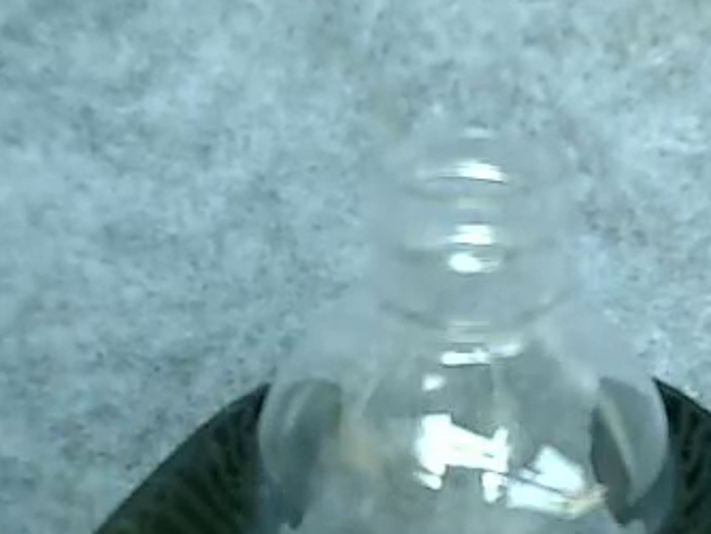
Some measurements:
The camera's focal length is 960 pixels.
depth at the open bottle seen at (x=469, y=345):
5 inches.
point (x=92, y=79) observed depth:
5 inches.
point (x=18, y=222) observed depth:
5 inches.
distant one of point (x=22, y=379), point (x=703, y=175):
Point (x=22, y=379).
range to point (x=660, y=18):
5 inches.
